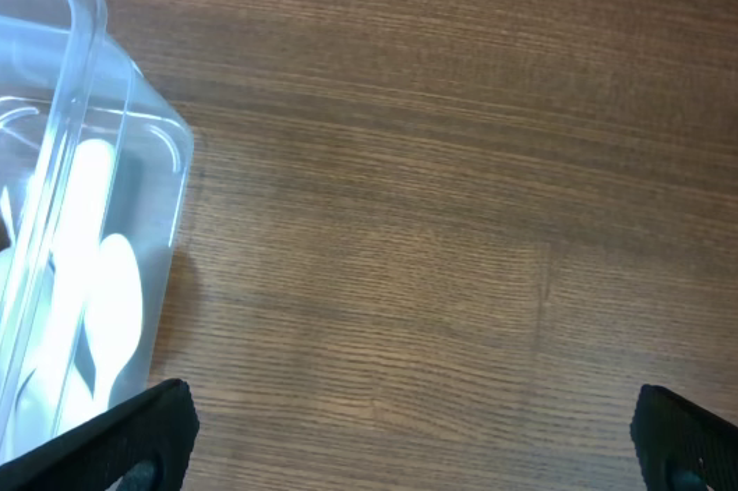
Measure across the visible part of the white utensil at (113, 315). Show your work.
Actual span ≈ 6.7 cm
Opposite edges: (113, 235), (113, 384)
Apparent span = 384 - 235 = 149 px
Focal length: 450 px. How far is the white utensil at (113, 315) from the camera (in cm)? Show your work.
Depth = focal length · actual span / apparent span = 450 · 6.7 / 149 = 20.2 cm
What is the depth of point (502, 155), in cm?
23.9
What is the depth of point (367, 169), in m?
0.23
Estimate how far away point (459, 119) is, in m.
0.24
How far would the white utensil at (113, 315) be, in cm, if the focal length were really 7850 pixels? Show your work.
Depth = focal length · actual span / apparent span = 7850 · 6.7 / 149 = 353.0 cm
